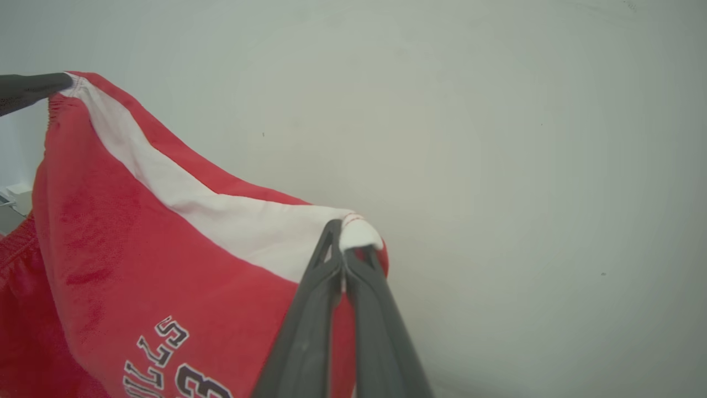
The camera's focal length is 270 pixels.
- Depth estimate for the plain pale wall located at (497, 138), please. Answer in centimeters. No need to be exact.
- approximately 36 cm
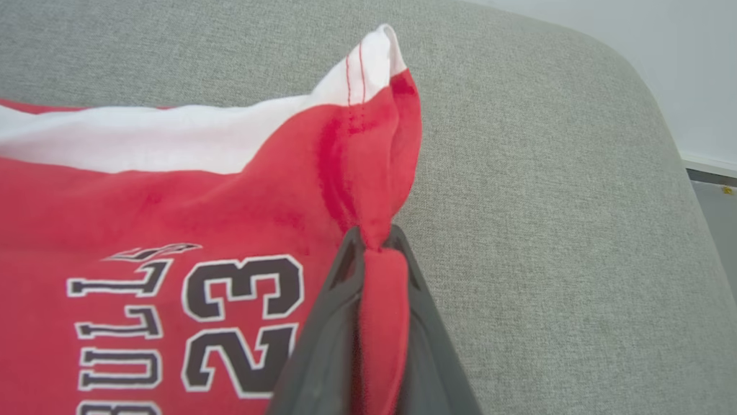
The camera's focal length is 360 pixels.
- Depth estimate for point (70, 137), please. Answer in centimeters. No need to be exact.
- approximately 15 cm
